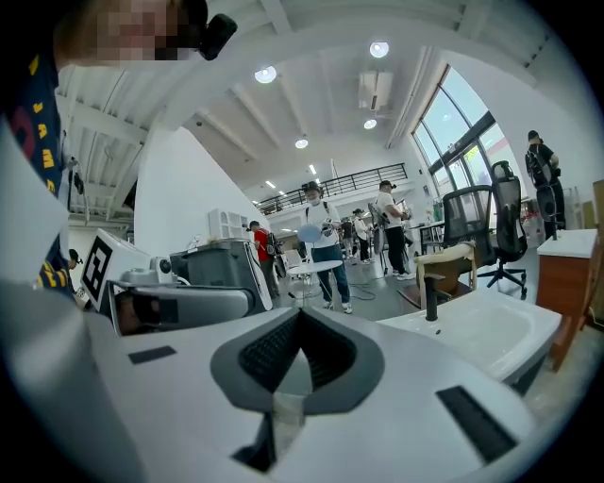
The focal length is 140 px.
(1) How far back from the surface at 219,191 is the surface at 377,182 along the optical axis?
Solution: About 8.0 feet
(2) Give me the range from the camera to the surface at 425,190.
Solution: About 13.9 feet
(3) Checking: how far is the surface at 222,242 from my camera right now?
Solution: About 3.6 feet
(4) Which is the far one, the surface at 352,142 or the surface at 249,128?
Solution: The surface at 352,142
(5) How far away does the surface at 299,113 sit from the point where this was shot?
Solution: About 13.2 feet
